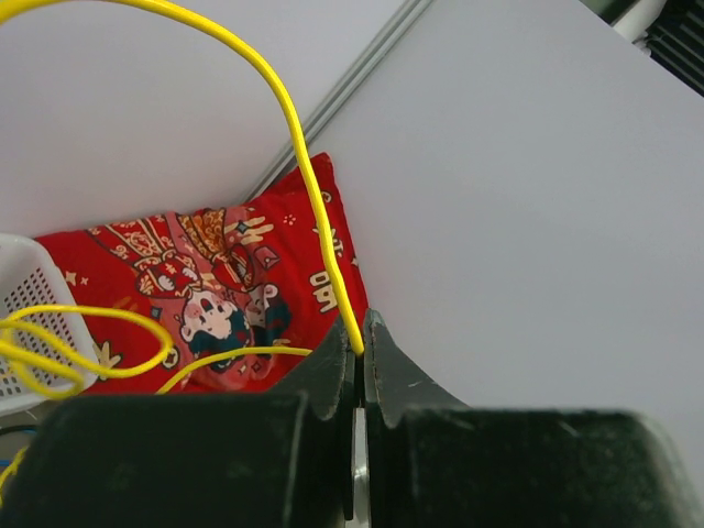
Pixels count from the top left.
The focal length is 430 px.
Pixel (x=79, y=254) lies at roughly 65.3 cm from the camera.
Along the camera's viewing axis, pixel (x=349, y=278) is 86.0 cm out.
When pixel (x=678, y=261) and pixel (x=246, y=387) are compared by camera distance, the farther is pixel (x=246, y=387).
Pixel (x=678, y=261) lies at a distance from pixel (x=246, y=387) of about 77.7 cm.
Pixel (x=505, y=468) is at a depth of 3.0 cm.
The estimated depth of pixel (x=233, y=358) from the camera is 76.8 cm.
